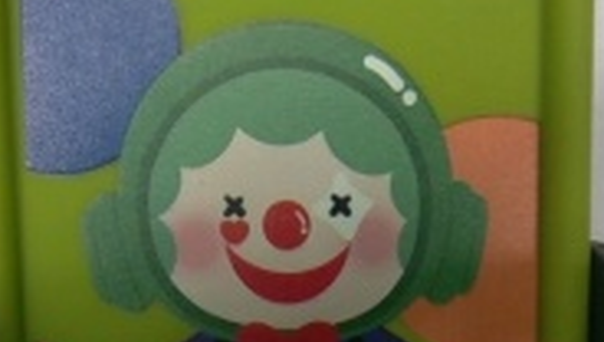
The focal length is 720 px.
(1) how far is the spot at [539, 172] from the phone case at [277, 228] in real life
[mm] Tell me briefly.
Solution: The distance from the phone case at [277, 228] to the spot at [539, 172] is 30 millimeters.
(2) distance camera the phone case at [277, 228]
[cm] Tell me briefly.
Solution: The distance between the lens and the phone case at [277, 228] is 8.0 centimeters.
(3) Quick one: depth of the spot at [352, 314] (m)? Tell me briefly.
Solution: The distance between the lens and the spot at [352, 314] is 0.082 meters.
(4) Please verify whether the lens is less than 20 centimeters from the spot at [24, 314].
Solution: yes
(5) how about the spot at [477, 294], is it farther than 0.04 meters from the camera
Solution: yes
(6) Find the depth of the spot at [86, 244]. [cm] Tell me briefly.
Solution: The depth of the spot at [86, 244] is 7.8 centimeters.
